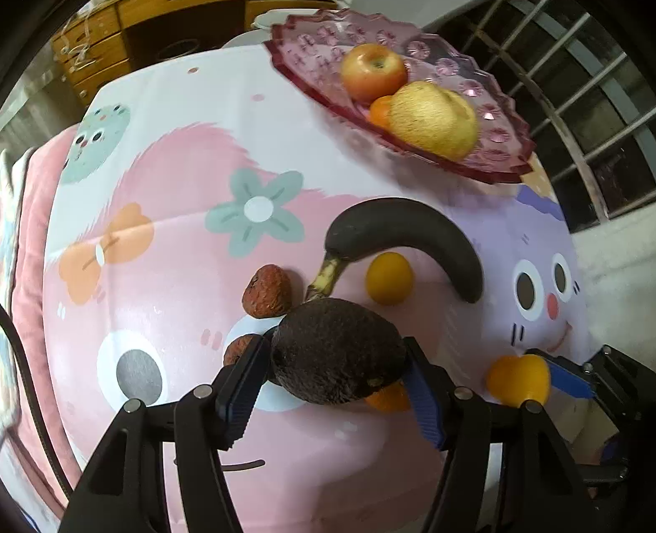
**I'd like the distance from the camera to the point at column 320, row 95. [centimeters] Use a full sentence.**
Along the camera's viewing axis, the point at column 320, row 95 is 13.2 centimetres out.

**The point at column 127, row 250 and the point at column 412, row 422: distance, in centimeters? Use a full sentence.**
The 3D distance between the point at column 127, row 250 and the point at column 412, row 422 comes to 25.5 centimetres.

**What distance separates the point at column 419, row 488 from the camera, in centimeters? Use a full sentence.**
Along the camera's viewing axis, the point at column 419, row 488 is 14.7 centimetres out.

**Which of the point at column 412, row 422 or the point at column 486, row 190 is the shorter distance from the camera? Use a full sentence.**
Weighing the point at column 412, row 422 against the point at column 486, row 190 for camera distance, the nearer is the point at column 412, row 422.

